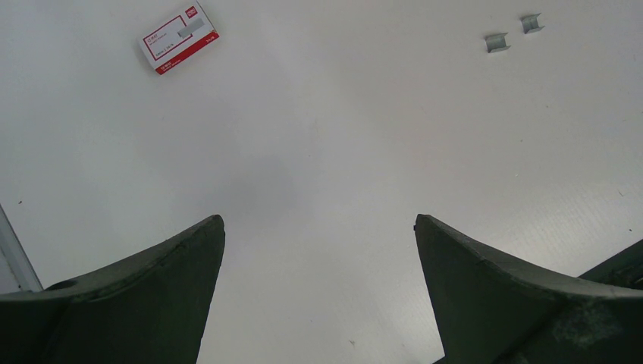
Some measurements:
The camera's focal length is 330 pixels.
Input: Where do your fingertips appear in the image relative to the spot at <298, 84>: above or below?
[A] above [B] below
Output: B
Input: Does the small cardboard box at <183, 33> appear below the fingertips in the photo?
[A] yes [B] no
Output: B
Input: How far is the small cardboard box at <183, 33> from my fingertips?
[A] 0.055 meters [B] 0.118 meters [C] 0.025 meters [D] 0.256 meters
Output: D
